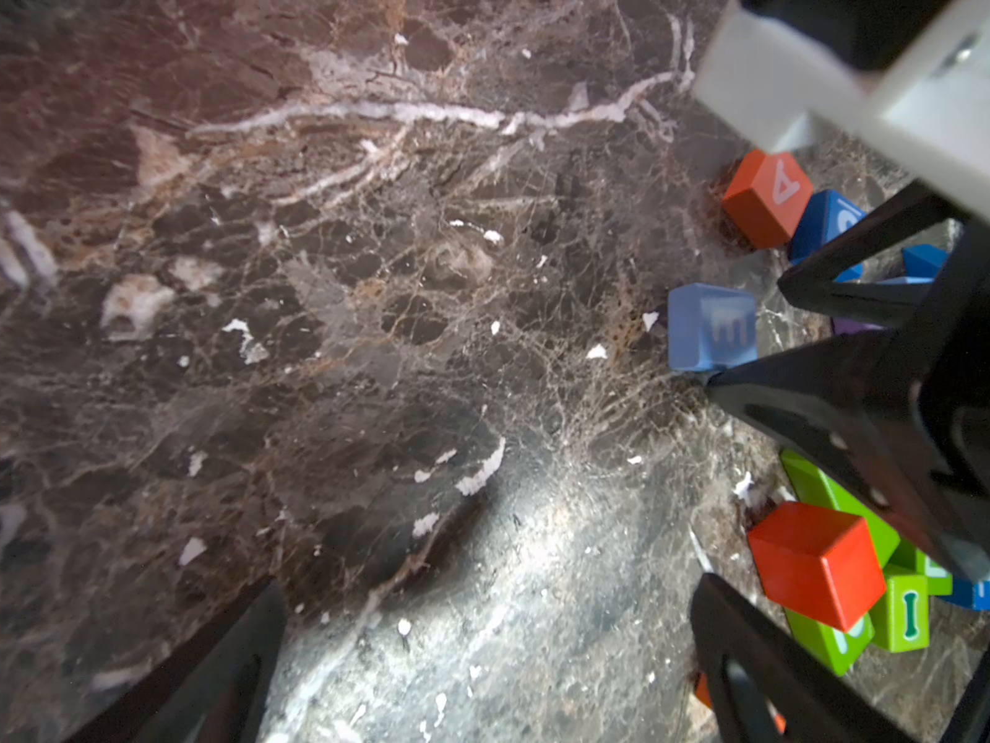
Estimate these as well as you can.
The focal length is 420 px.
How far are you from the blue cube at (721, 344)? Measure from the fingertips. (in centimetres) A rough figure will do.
12 centimetres
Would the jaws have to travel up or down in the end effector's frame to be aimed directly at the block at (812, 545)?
down
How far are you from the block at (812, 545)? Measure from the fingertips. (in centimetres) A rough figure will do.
13 centimetres
